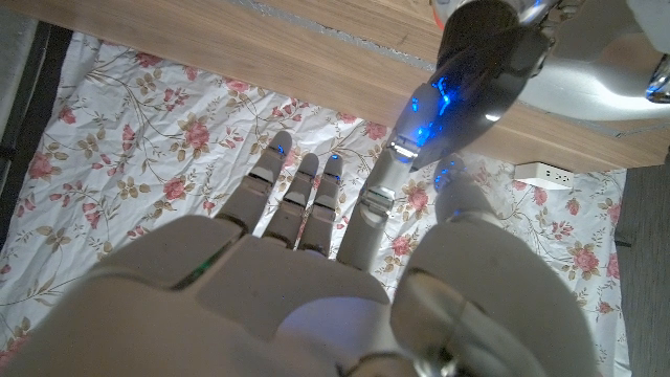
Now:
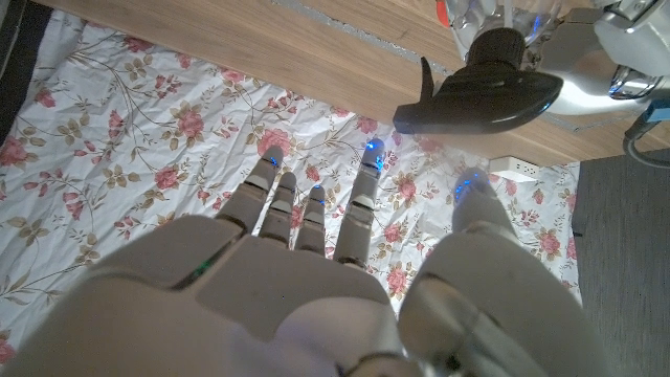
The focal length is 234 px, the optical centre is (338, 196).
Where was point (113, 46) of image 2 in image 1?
[126, 62]
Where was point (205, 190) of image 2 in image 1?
[210, 200]
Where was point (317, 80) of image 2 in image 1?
[320, 87]
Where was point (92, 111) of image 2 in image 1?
[108, 126]
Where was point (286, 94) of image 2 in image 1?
[291, 102]
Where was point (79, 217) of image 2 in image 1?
[96, 226]
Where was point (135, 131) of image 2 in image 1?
[145, 144]
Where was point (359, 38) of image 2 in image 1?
[356, 45]
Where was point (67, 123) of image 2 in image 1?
[86, 137]
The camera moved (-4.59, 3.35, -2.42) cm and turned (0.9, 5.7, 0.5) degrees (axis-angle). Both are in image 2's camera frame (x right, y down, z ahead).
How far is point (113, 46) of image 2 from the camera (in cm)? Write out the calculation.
Same point in image 1: (126, 62)
Lens distortion: small, but non-square pixels can throw off triangulation
Estimated depth ≈ 51.6 cm
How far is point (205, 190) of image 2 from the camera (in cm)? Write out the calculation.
Same point in image 1: (210, 200)
Lens distortion: small
Corrected for the turn = (210, 200) rotated by (-0.9, -5.7, -0.5) degrees = (178, 205)
Shift in x = 178 - 205 = -27 px
Pixels from centre = 178 - 338 = -160 px
Depth = (focal length · move right - pixels from centre · move ahead) / shift = (234 · (-4.59) - (-160) · (-2.42)) / (-27) = (-1074.06 - 387.2) / (-27) = -1461.26 / (-27) = 54.1 cm
